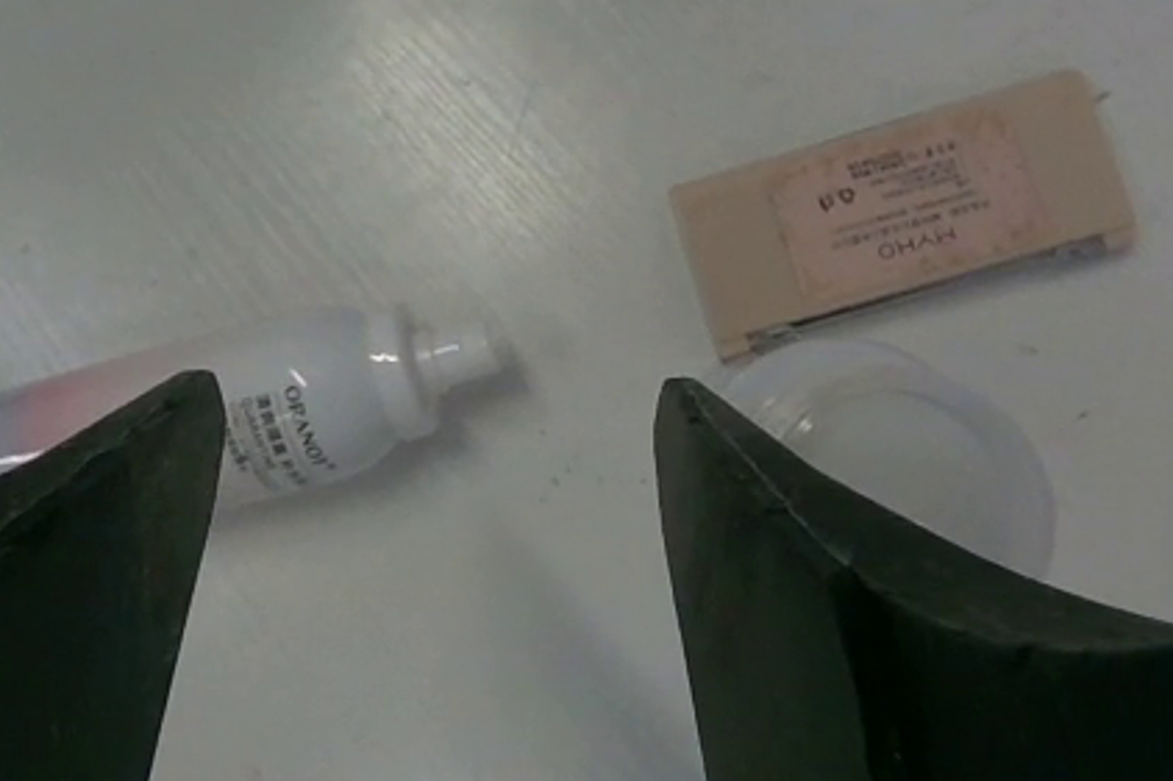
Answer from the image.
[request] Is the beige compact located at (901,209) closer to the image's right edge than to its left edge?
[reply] yes
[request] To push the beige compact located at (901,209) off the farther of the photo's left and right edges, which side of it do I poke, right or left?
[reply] right
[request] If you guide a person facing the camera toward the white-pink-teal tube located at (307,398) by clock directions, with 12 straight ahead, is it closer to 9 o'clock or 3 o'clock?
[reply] 3 o'clock
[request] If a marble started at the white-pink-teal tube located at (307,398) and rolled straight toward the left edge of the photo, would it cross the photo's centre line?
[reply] no
